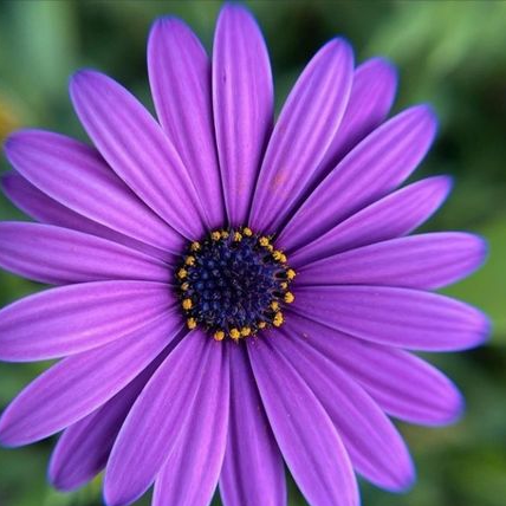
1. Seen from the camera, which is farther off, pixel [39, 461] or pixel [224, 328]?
Pixel [39, 461].
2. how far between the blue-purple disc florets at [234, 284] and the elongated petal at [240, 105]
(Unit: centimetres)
2.5 centimeters.
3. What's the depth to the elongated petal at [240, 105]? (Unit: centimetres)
13.9 centimeters.
